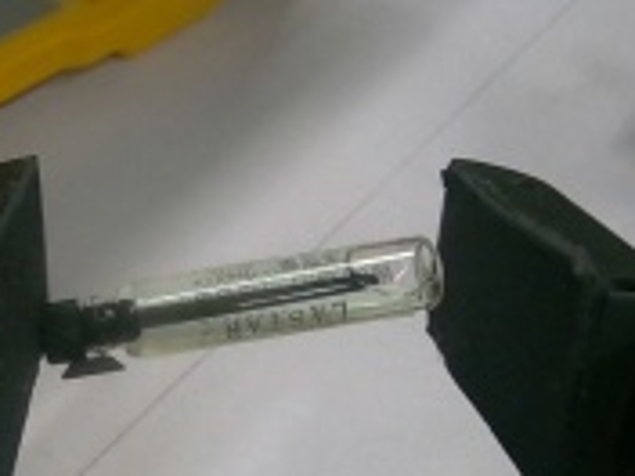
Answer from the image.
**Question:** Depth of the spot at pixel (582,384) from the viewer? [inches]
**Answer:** 3.3 inches

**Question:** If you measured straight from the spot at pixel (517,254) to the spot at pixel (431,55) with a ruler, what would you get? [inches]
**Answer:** 11.1 inches

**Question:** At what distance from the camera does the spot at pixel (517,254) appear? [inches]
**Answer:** 3.7 inches

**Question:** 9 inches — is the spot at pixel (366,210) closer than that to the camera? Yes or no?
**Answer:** No

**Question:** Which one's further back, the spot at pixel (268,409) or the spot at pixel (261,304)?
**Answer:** The spot at pixel (268,409)

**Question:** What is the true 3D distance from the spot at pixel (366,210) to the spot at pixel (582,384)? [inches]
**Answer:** 8.2 inches

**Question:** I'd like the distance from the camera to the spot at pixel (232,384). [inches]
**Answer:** 9.0 inches

